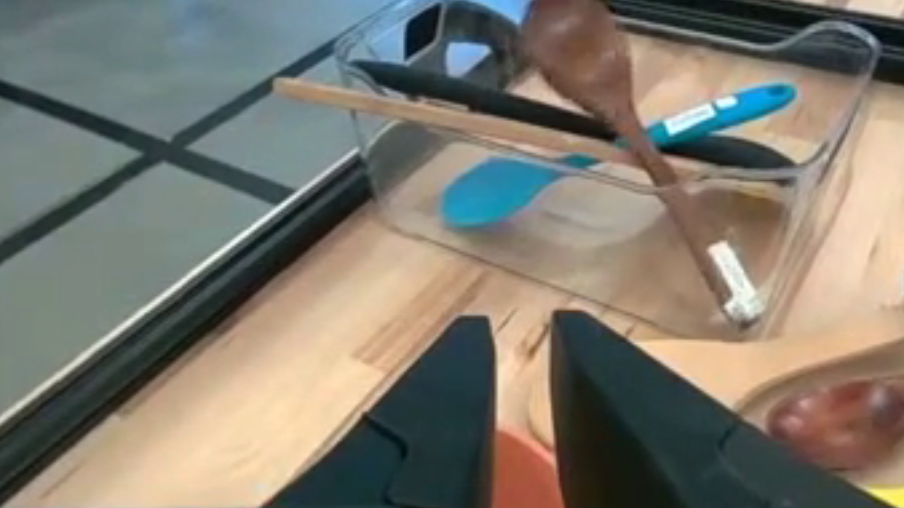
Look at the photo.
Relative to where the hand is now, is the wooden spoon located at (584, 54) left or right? Right, I think.
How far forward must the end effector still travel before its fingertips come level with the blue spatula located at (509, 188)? 35.4 cm more.
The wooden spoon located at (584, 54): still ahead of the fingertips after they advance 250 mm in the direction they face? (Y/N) Y
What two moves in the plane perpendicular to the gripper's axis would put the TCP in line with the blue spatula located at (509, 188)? The gripper should go 2.1 cm right and 9.9 cm down.
